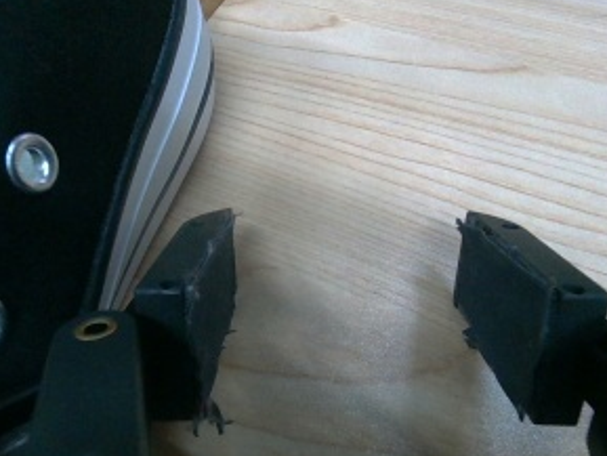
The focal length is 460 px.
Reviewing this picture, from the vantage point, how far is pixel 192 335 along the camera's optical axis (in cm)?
6.6

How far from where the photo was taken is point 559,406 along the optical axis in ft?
0.229

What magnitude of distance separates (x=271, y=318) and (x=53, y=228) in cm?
5.1

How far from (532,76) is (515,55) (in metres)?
0.010

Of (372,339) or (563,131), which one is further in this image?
(563,131)

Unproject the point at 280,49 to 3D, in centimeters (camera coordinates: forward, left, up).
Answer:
(15.3, 0.8, 6.0)

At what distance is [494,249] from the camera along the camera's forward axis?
79 mm

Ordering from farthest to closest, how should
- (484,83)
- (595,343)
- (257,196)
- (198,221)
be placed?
(484,83), (257,196), (198,221), (595,343)

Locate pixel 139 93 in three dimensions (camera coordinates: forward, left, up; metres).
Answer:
(0.088, 0.032, 0.026)

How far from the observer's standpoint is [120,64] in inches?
3.28

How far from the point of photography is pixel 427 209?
0.122 metres

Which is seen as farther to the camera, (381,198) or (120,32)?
(381,198)

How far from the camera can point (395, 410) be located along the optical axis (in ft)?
0.318

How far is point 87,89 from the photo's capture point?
7.8cm

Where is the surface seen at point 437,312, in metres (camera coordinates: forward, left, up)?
(0.108, -0.032, -0.020)

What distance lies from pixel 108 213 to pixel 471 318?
0.074m

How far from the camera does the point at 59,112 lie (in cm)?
7.4

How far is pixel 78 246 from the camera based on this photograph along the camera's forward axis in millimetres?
81

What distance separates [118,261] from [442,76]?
11.4cm

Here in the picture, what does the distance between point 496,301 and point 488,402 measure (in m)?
0.032

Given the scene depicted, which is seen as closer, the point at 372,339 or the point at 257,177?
the point at 372,339

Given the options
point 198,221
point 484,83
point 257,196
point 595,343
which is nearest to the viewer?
point 595,343

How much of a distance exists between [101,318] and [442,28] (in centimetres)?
14.7
